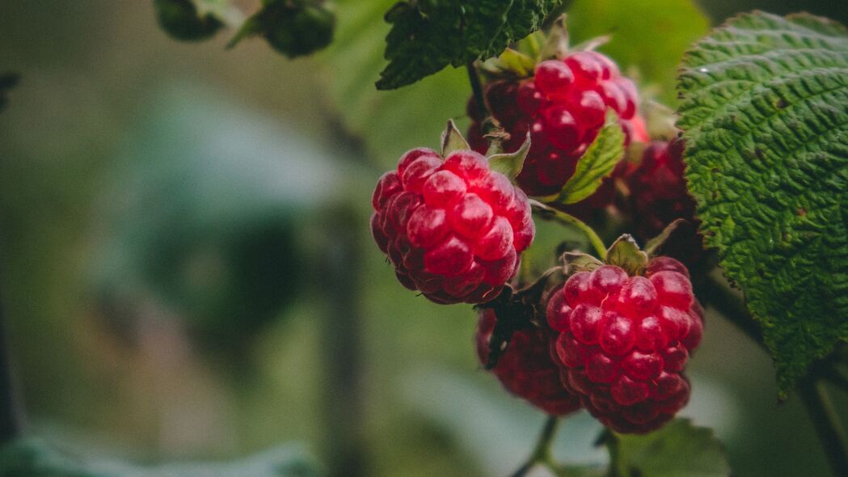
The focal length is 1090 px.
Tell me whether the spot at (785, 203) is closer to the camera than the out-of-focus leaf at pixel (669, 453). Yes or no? Yes
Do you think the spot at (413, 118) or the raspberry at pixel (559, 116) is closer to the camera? That would be the raspberry at pixel (559, 116).
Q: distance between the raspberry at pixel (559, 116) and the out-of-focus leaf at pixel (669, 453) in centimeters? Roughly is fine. About 5 cm.
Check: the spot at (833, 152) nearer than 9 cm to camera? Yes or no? No
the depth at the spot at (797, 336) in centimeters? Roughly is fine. 11 cm from the camera.
